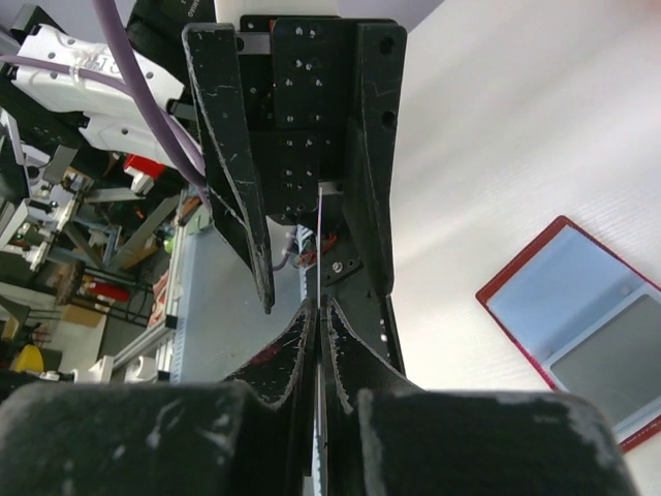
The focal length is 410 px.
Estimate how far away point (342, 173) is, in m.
0.226
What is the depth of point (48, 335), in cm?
366.5
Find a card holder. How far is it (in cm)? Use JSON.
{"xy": [574, 307], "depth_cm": 31.0}
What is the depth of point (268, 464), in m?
0.044
